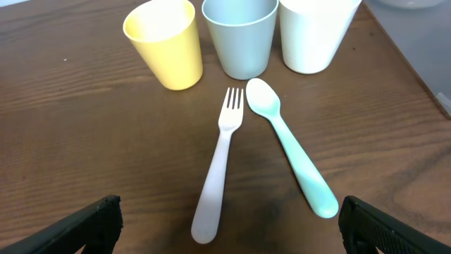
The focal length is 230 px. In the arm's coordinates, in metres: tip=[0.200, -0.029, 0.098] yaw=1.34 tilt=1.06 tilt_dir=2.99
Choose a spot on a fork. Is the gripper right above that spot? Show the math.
Fork: at (219, 169)
Spot straight below the gripper: (242, 244)
Gap right in the picture ≈ -0.020 m
Gap up in the picture ≈ 0.064 m
Picture right, in the arm's axes = (cos(yaw), sin(yaw)) = (cos(1.34), sin(1.34)) = (0.229, 0.973)
Picture up, in the arm's axes = (-sin(yaw), cos(yaw)) = (-0.973, 0.229)
Move = gap right × picture right + gap up × picture up = -0.020 × (0.229, 0.973) + 0.064 × (-0.973, 0.229) = (-0.067, -0.005) m
Goal = tip + move = (0.200, -0.029) + (-0.067, -0.005) = (0.133, -0.034) m
Length of the move = √((-0.067)² + (-0.005)²) = 0.067 m
Lined up (within 0.02 m)? 0.067 ≥ 0.02, so no
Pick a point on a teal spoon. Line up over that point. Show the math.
Teal spoon: at (292, 152)
Spot straight below the gripper: (242, 244)
Gap right in the picture ≈ 0.049 m
Gap up in the picture ≈ 0.075 m
Picture right, in the arm's axes = (cos(yaw), sin(yaw)) = (cos(1.34), sin(1.34)) = (0.229, 0.973)
Picture up, in the arm's axes = (-sin(yaw), cos(yaw)) = (-0.973, 0.229)
Move = gap right × picture right + gap up × picture up = 0.049 × (0.229, 0.973) + 0.075 × (-0.973, 0.229) = (-0.062, 0.065) m
Goal = tip + move = (0.200, -0.029) + (-0.062, 0.065) = (0.138, 0.036) m
Length of the move = √((-0.062)² + 0.065²) = 0.090 m
Lined up before moving (within 0.02 m)? 0.090 ≥ 0.02, so no
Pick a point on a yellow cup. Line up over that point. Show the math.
Yellow cup: at (165, 42)
Spot straight below the gripper: (242, 244)
Gap right in the picture ≈ -0.064 m
Gap up in the picture ≈ 0.164 m
Picture right, in the arm's axes = (cos(yaw), sin(yaw)) = (cos(1.34), sin(1.34)) = (0.229, 0.973)
Picture up, in the arm's axes = (-sin(yaw), cos(yaw)) = (-0.973, 0.229)
Move = gap right × picture right + gap up × picture up = -0.064 × (0.229, 0.973) + 0.164 × (-0.973, 0.229) = (-0.174, -0.025) m
Goal = tip + move = (0.200, -0.029) + (-0.174, -0.025) = (0.026, -0.054) m
Length of the move = √((-0.174)² + (-0.025)²) = 0.176 m
Lined up before moving (within 0.02 m)? 0.176 ≥ 0.02, so no
